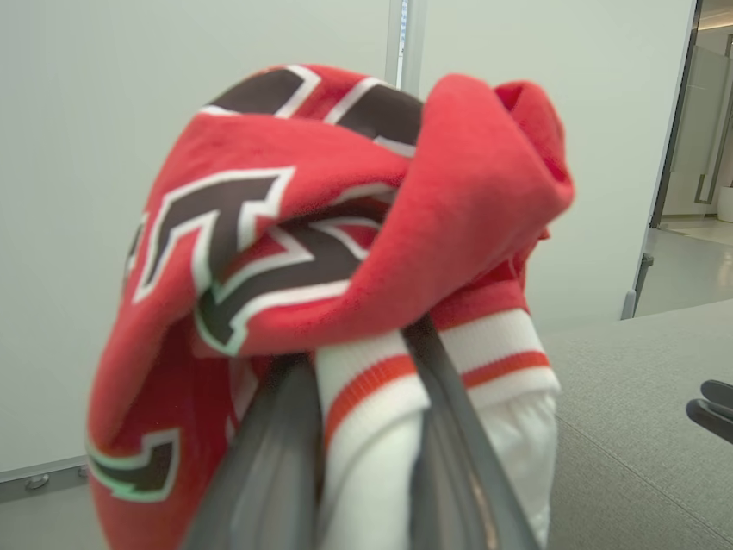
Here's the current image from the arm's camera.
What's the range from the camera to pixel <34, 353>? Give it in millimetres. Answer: 663
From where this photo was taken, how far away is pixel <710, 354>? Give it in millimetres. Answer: 686
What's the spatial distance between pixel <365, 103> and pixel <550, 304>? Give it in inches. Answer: 52.1
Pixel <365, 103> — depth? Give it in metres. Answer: 0.090
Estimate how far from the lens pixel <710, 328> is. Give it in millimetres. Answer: 806
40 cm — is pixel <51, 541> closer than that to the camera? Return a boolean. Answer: False
